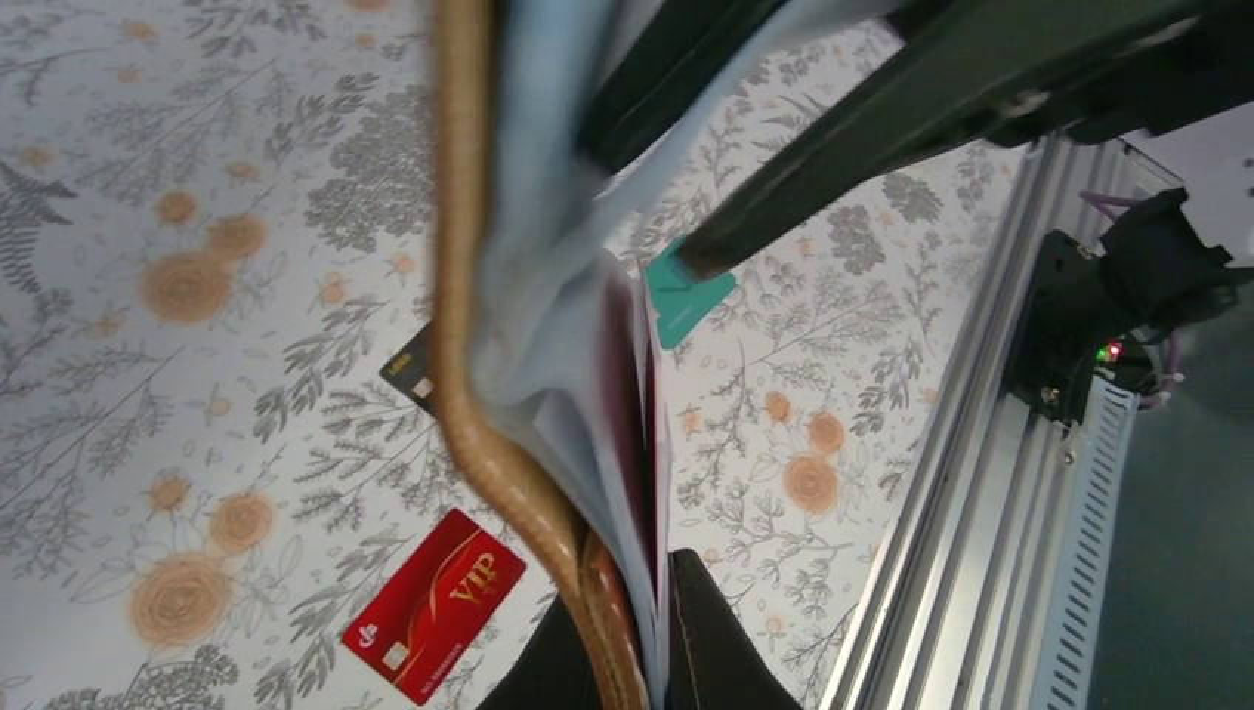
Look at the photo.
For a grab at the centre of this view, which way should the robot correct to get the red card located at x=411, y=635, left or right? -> Left.
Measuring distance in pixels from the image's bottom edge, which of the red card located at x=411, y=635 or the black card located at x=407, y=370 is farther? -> The black card.
